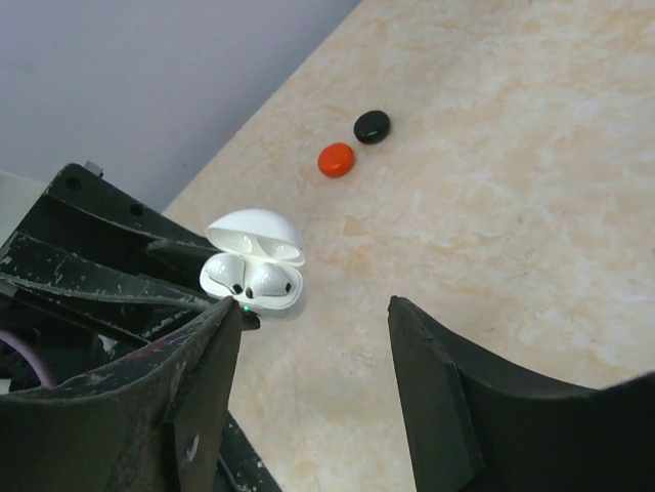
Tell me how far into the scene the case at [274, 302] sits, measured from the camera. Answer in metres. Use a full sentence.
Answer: Looking through the camera, the case at [274, 302] is about 0.165m away.
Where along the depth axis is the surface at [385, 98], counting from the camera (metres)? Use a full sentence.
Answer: The surface at [385, 98] lies at roughly 0.556m from the camera.
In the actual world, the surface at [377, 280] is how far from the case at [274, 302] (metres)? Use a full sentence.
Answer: A straight line from the surface at [377, 280] to the case at [274, 302] would be 0.268m long.
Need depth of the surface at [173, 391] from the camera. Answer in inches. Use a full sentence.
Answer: The surface at [173, 391] is at a depth of 3.3in.
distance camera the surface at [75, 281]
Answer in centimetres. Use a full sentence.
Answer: From the lens, the surface at [75, 281] is about 18.2cm away.
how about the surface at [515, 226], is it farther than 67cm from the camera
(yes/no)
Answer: no
